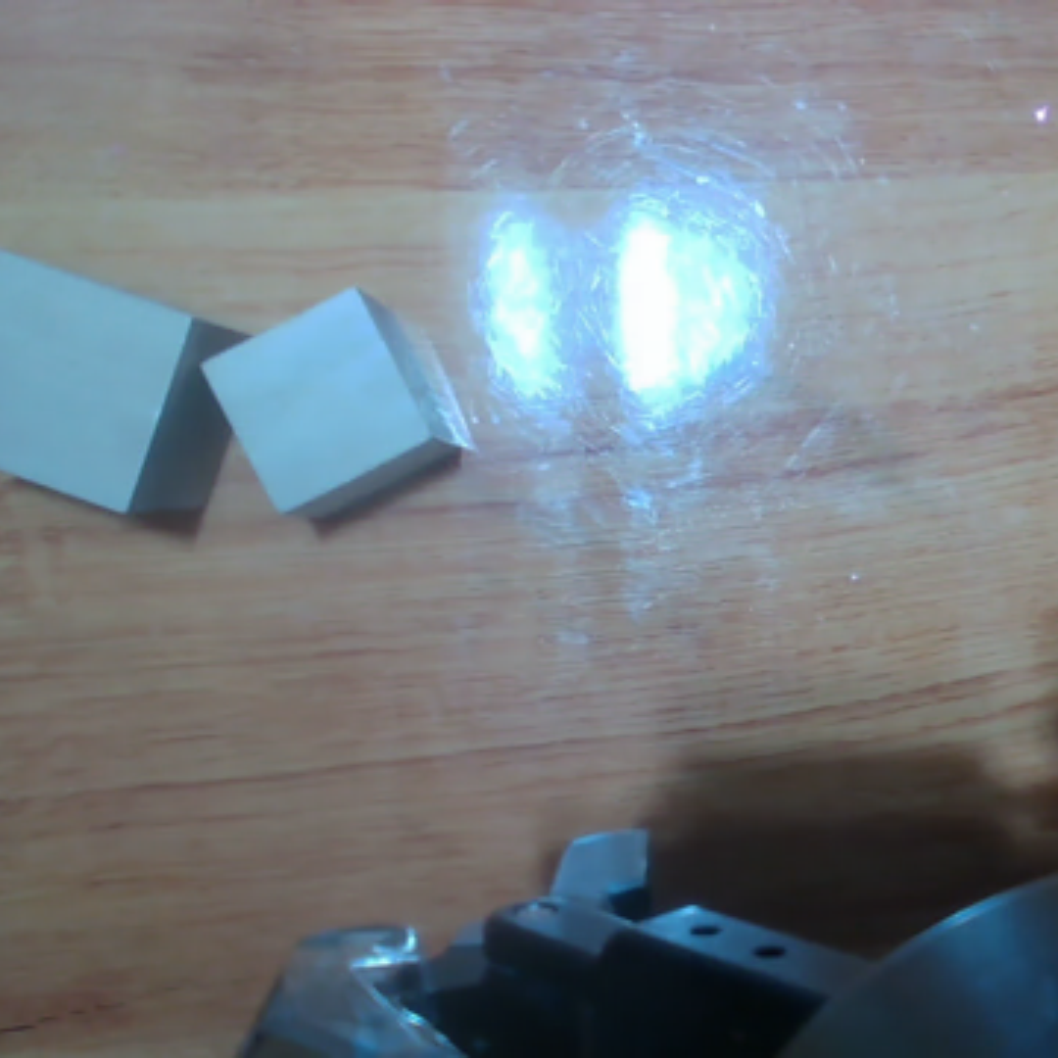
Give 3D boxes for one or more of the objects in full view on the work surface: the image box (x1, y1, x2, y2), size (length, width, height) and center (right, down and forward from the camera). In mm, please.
- gray cube: [203, 288, 467, 517], [56, 54, 48], [-53, -35, 410] mm

